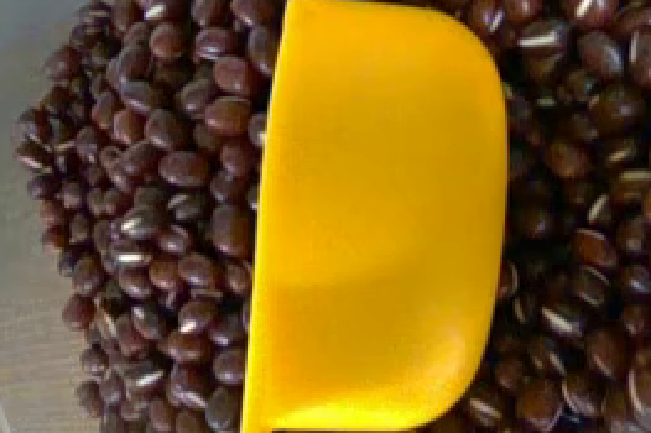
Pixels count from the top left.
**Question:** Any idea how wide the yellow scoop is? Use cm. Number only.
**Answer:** 3.1

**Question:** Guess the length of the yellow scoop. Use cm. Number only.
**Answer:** 5.6

